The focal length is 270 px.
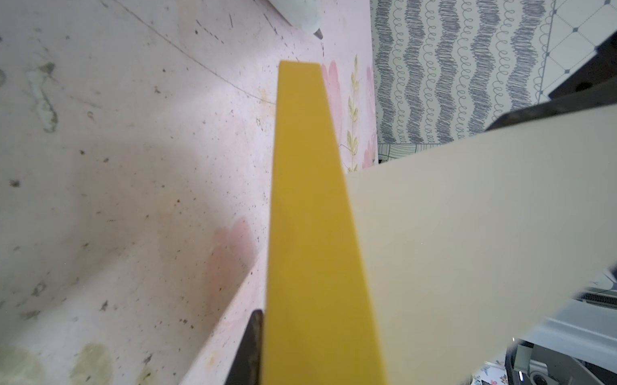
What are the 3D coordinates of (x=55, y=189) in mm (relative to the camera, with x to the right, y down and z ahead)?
(-88, -1, 85)

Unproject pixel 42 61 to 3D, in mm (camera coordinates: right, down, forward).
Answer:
(-88, -41, 77)

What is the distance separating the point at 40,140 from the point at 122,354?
0.290 ft

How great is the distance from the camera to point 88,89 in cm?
9.0

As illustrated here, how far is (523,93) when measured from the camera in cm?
51.6

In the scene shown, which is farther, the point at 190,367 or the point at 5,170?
the point at 190,367

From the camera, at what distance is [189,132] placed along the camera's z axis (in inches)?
5.30

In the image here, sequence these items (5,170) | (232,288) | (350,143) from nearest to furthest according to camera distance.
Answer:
1. (5,170)
2. (232,288)
3. (350,143)

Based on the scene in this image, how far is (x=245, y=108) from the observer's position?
0.175 meters

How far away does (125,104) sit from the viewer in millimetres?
103

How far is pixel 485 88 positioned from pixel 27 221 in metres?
0.647

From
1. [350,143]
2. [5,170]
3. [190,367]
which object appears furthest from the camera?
[350,143]

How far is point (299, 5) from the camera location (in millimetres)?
191

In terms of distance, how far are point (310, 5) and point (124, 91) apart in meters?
0.159

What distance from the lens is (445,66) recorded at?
54.0 cm

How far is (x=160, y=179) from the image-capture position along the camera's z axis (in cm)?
12.2

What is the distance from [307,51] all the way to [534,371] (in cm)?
93.8

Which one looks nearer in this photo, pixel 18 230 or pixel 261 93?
pixel 18 230

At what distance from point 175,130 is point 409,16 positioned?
1.806 ft

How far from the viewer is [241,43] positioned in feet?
0.543

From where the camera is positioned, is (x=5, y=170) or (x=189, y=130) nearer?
(x=5, y=170)

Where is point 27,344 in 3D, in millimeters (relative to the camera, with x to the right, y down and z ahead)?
(-93, 47, 83)

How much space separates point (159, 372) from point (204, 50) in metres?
0.157
